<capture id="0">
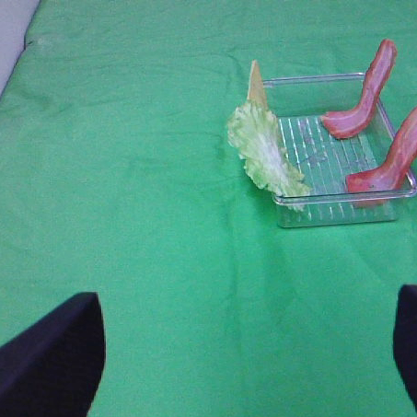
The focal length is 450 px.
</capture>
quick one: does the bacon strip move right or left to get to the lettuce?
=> left
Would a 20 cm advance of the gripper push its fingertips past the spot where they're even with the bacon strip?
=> no
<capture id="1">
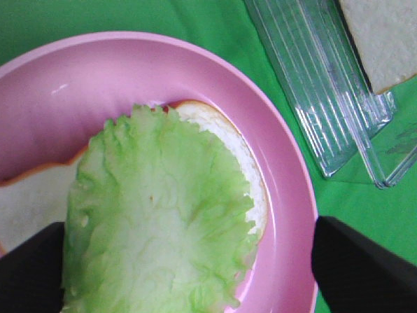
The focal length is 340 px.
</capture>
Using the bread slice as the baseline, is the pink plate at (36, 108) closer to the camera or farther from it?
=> closer
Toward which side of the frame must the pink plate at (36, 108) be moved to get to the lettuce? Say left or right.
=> right
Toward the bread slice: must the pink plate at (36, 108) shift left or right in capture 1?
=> right
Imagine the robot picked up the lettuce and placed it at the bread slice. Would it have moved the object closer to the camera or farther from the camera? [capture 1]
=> farther
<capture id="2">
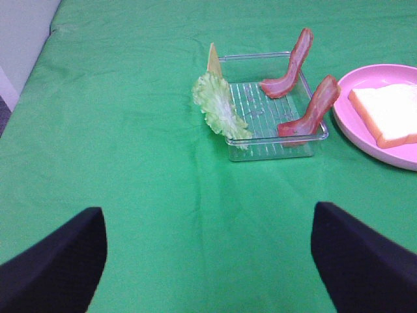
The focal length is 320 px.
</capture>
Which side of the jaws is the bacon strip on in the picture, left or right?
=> right
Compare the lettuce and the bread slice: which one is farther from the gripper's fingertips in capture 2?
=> the bread slice
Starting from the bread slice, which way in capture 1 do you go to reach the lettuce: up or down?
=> down
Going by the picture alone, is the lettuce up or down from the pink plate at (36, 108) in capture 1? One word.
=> down
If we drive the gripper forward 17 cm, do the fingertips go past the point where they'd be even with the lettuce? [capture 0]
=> no
